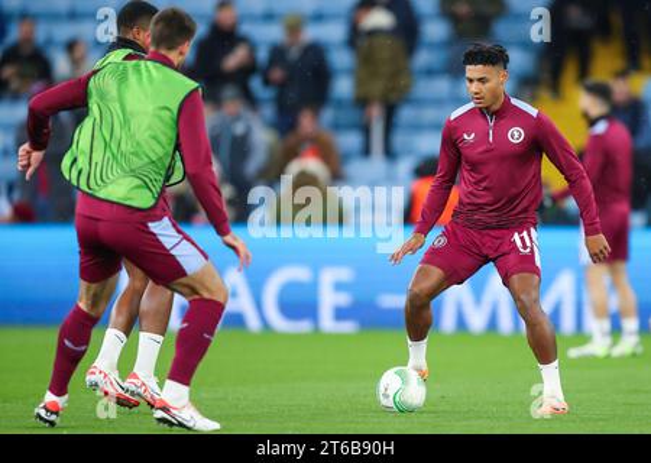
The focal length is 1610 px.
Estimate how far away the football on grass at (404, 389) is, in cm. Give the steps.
Edge pixels: (376, 389), (426, 389)
Physical span ~ 29.7 cm
Span in pixels = 426 - 376 = 50 px
Distance = focal length * physical span / span in pixels = 1610 * 29.7 / 50 = 956.3 cm
